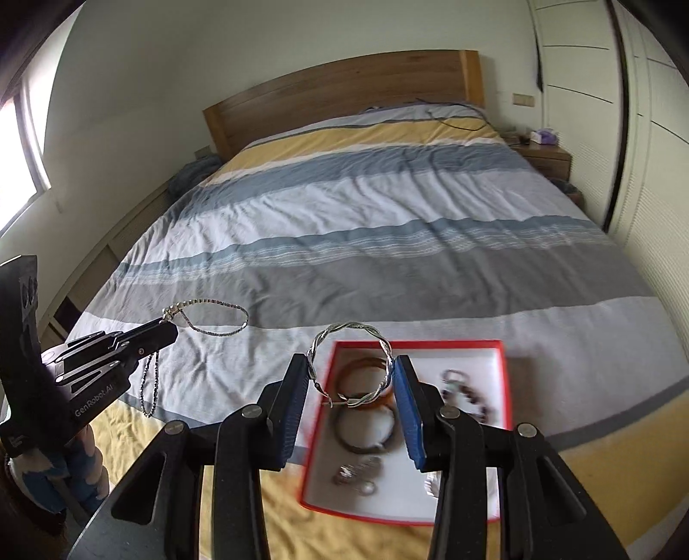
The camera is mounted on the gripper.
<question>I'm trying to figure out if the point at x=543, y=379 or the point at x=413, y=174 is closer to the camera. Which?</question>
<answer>The point at x=543, y=379</answer>
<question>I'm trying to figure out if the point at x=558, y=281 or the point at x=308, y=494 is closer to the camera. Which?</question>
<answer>The point at x=308, y=494</answer>
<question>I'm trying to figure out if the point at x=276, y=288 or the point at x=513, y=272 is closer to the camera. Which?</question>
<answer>The point at x=513, y=272</answer>
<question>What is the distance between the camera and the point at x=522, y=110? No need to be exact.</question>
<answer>46 inches</answer>
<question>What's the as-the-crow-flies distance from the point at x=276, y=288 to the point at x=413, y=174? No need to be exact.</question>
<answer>22 inches</answer>
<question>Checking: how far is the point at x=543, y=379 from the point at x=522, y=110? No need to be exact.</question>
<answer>74 inches</answer>
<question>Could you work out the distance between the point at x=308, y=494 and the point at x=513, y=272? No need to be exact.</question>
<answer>17 inches</answer>
